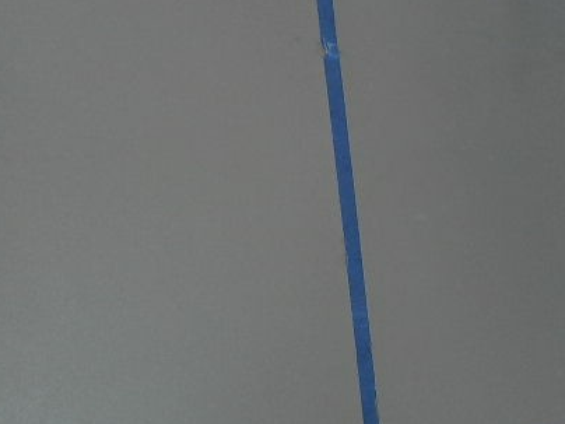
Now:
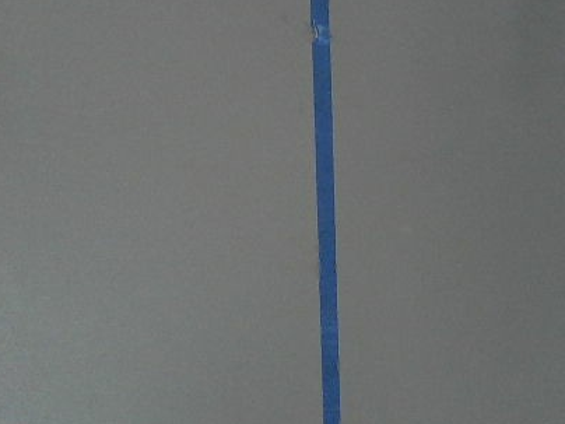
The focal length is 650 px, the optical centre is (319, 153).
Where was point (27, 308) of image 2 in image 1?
[84, 315]
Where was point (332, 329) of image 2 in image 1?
[361, 314]
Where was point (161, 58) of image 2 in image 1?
[192, 80]
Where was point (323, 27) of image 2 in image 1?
[332, 43]
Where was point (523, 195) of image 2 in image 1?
[523, 178]
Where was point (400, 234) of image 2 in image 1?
[416, 222]
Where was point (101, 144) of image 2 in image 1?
[143, 161]
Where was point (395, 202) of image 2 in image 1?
[408, 193]
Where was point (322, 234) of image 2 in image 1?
[345, 227]
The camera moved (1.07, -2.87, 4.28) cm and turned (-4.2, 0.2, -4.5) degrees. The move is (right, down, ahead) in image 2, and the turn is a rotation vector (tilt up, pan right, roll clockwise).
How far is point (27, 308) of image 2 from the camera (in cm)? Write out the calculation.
In image 1: (84, 315)
Lens distortion: small
With the camera's turn undone = (84, 315) rotated by (4.2, -0.2, 4.5) degrees = (75, 247)
Shift in y = 247 - 308 = -61 px
Pixels from centre = 247 - 153 = 94 px
Depth = (focal length * move down - pixels from centre * move ahead) / shift = (650 * (-2.87) - 94 * 4.28) / (-61) = (-1865.5 - 402.32) / (-61) = -2267.82 / (-61) = 37.2 cm
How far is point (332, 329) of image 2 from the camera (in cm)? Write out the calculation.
In image 1: (361, 314)
Lens distortion: small
With the camera's turn undone = (361, 314) rotated by (4.2, -0.2, 4.5) degrees = (347, 267)
Shift in y = 267 - 329 = -62 px
Pixels from centre = 267 - 153 = 114 px
Depth = (focal length * move down - pixels from centre * move ahead) / shift = (650 * (-2.87) - 114 * 4.28) / (-62) = (-1865.5 - 487.92) / (-62) = -2353.42 / (-62) = 38.0 cm
